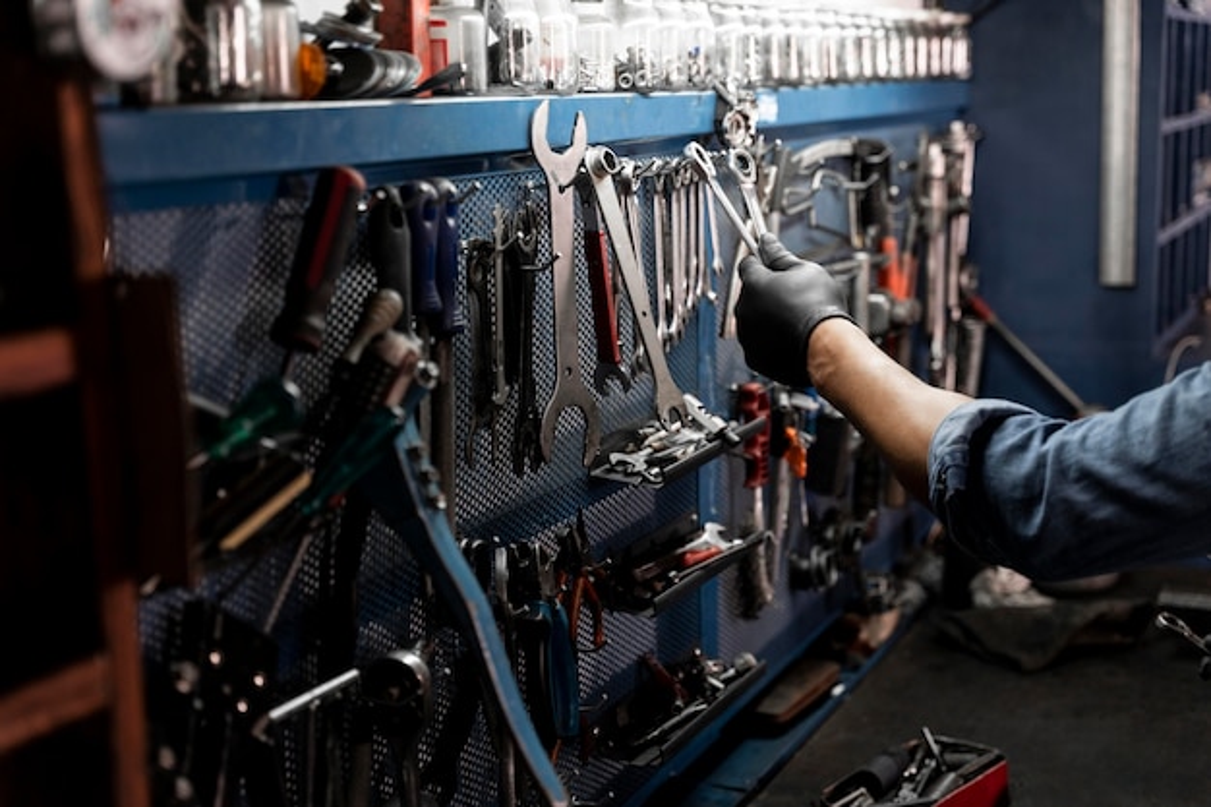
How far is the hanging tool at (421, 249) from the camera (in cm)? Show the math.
Opposite edges: (417, 180), (433, 317)
Physical size across the line of sight ≈ 16.6 cm
Size in pixels = √((433 − 417)² + (317 − 180)²) = 138 px
Focal length ≈ 1540 px
Depth = focal length × physical size ÷ size in pixels = 1540 × 16.6 ÷ 138 = 185.2 cm
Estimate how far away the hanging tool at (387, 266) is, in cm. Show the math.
Opposite edges: (386, 186), (399, 329)
Physical size across the line of sight ≈ 17.1 cm
Size in pixels = √((399 − 386)² + (329 − 186)²) = 144 px
Depth = focal length × physical size ÷ size in pixels = 1540 × 17.1 ÷ 144 = 182.9 cm
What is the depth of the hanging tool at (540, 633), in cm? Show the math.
Opposite edges: (521, 541), (568, 741)
Physical size across the line of sight ≈ 29.0 cm
Size in pixels = √((568 − 521)² + (741 − 541)²) = 205 px
Depth = focal length × physical size ÷ size in pixels = 1540 × 29.0 ÷ 205 = 217.9 cm
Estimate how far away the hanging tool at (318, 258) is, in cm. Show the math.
Opposite edges: (346, 166), (291, 352)
Physical size across the line of sight ≈ 21.0 cm
Size in pixels = √((346 − 291)² + (352 − 166)²) = 194 px
Depth = focal length × physical size ÷ size in pixels = 1540 × 21.0 ÷ 194 = 166.7 cm
